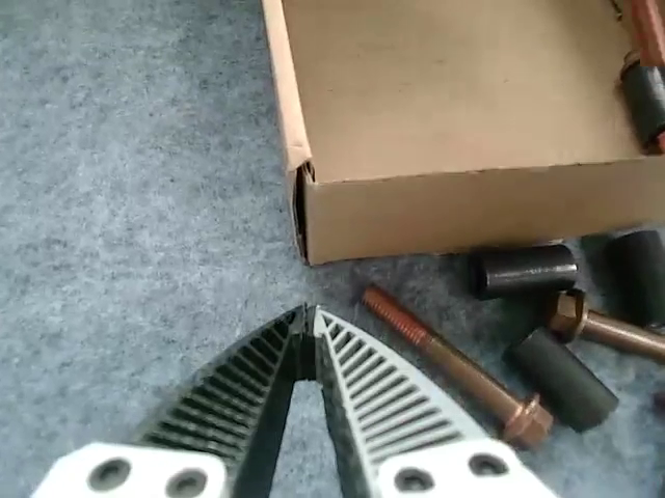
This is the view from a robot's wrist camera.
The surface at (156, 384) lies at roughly 16.4 cm from the camera.
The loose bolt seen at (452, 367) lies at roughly 15.9 cm from the camera.
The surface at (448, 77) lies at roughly 21.9 cm from the camera.
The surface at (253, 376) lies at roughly 10.0 cm from the camera.
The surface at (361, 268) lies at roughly 18.3 cm from the camera.
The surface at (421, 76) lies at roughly 21.9 cm from the camera.
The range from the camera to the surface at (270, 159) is 20.3 cm.
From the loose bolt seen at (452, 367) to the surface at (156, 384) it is 10.2 cm.
